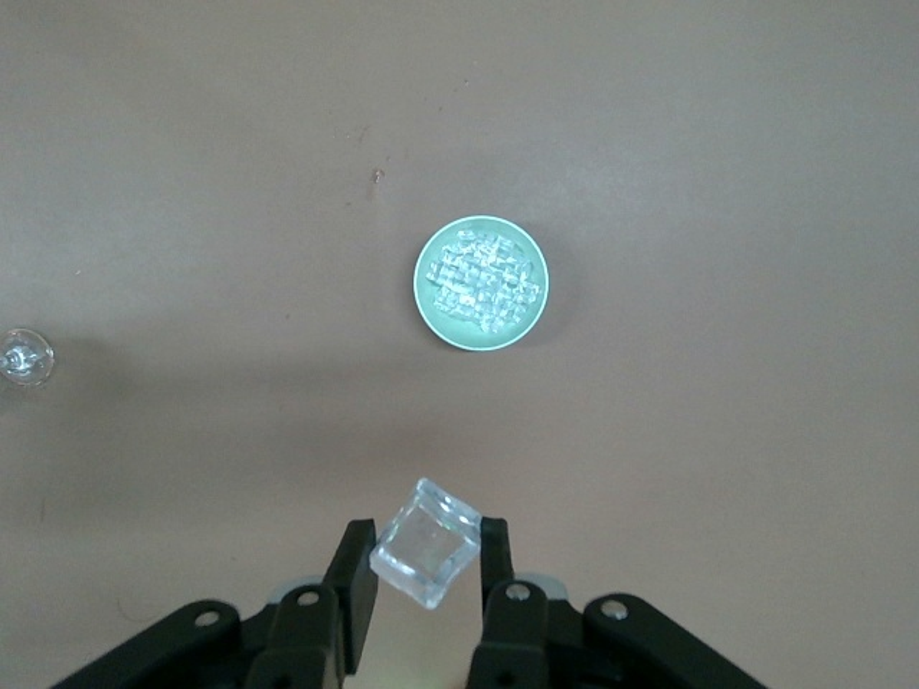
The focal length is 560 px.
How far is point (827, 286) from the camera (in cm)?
59.1
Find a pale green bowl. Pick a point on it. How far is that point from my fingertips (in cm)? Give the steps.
Where the fingertips would meet: pixel (426, 549), depth ≈ 16.4 cm
Pale green bowl: pixel (454, 330), depth ≈ 58.5 cm
Forward = object depth − fingertip depth = 58.5 − 16.4 = 42.1 cm
Right of the fingertips ≈ 0.2 cm
Down from the fingertips ≈ -7.6 cm
Total distance = √(forward² + right² + down²) = √(42.1² + 0.2² + (-7.6)²) = 42.8 cm
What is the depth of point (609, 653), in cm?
10.1
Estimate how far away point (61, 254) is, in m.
0.62
